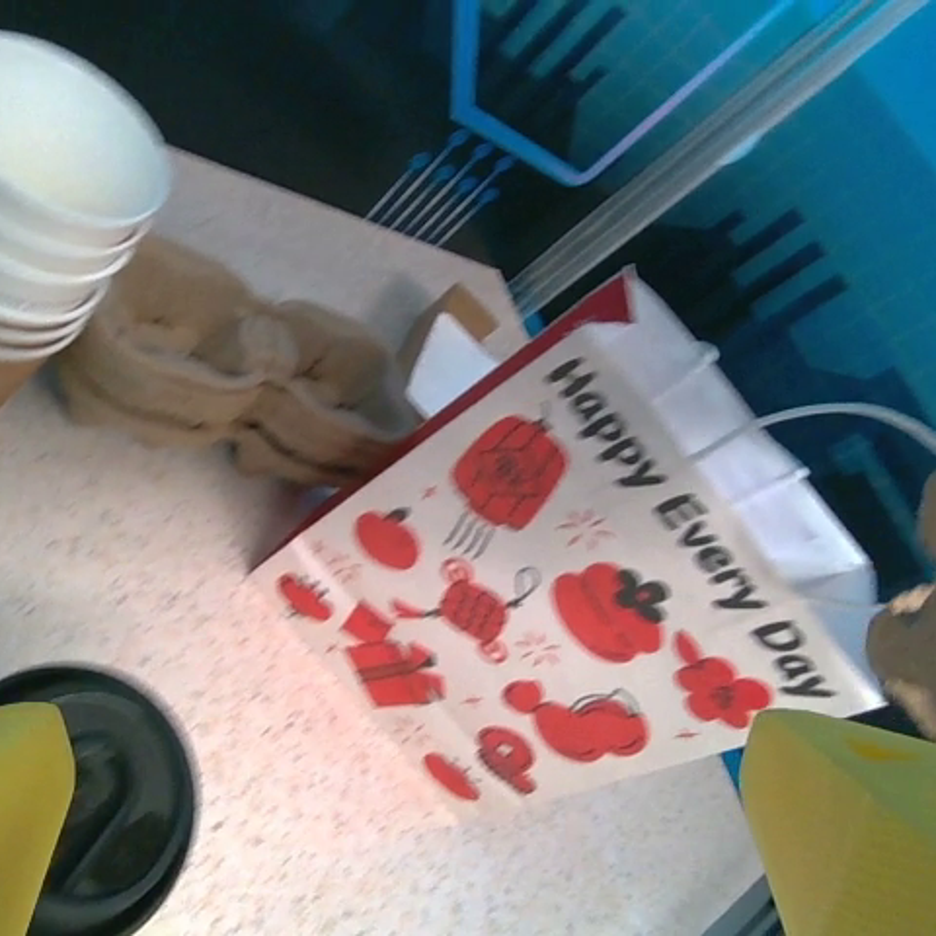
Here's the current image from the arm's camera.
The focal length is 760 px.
1. If the gripper needs to retreat from the black lid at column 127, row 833, does it go left or right from the camera's viewpoint?
Right
2. Looking from the bottom of the picture upward, is the cup seen earlier than the black lid?
No
3. To centre the cup in the next shot, should the wrist yaw right or left?
Left
4. If objects were handed over in order from the top of the image to the bottom, which of the black lid or the cup would be handed over first?
The cup
